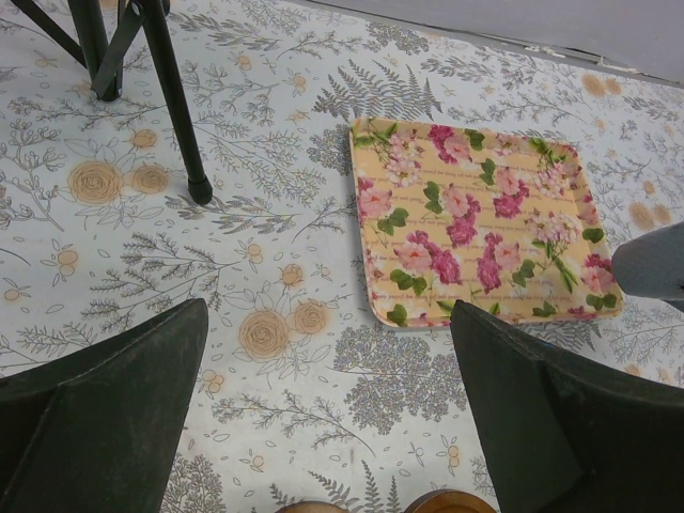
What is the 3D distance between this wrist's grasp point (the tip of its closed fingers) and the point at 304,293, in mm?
209

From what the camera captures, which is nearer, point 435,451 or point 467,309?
point 467,309

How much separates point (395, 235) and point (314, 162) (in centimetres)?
10.4

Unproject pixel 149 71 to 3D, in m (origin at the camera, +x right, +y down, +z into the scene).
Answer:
(-0.169, -0.174, 0.381)

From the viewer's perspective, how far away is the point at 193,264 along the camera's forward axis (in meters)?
0.337

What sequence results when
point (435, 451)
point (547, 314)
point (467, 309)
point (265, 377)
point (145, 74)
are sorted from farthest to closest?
1. point (547, 314)
2. point (145, 74)
3. point (435, 451)
4. point (265, 377)
5. point (467, 309)

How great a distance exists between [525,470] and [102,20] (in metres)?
0.356

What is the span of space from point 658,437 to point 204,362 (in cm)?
30.0

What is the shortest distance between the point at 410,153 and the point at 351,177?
3.02 inches

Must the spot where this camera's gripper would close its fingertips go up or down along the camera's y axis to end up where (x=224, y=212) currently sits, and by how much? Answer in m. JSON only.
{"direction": "up", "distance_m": 0.059}

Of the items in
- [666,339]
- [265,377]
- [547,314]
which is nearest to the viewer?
[265,377]

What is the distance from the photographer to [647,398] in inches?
2.55

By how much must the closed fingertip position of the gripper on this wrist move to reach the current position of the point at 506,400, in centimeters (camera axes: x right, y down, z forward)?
(4.4, 1.7, -4.6)

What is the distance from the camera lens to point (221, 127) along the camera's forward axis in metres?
0.385

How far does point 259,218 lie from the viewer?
367 millimetres

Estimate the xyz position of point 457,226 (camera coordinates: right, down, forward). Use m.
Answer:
(0.126, -0.035, 0.424)

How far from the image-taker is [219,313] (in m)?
0.330

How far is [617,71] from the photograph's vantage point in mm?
628

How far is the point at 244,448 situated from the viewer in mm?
304

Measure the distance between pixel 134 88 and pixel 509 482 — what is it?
40.6 centimetres

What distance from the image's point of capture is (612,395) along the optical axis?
67 mm

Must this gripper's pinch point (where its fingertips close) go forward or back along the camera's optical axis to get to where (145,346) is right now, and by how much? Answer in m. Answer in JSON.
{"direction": "back", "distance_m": 0.050}

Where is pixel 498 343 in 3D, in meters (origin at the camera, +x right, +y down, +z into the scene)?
(0.043, 0.022, 0.108)

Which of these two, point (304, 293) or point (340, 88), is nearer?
point (304, 293)

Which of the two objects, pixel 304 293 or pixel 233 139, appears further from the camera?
pixel 233 139

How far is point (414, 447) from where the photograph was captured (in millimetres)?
342

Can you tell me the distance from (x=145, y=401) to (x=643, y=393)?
10.2cm
